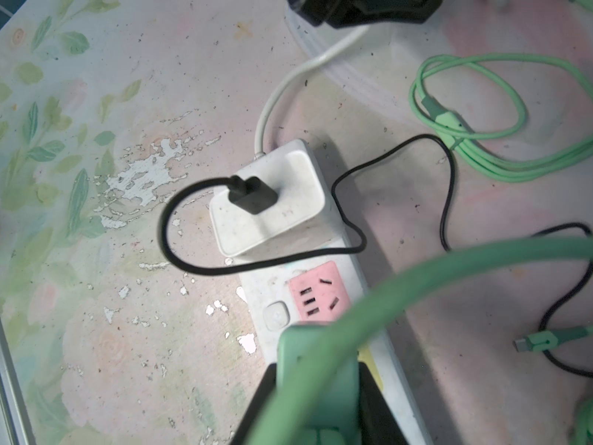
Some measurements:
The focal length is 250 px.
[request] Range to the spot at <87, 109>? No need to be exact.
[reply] 12 in
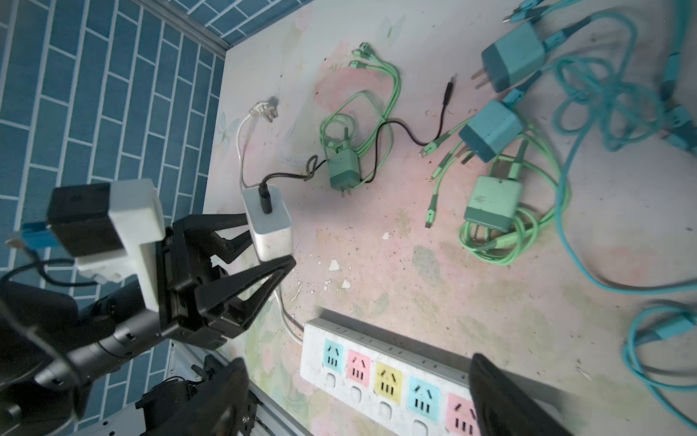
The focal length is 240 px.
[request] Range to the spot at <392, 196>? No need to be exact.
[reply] 13 in
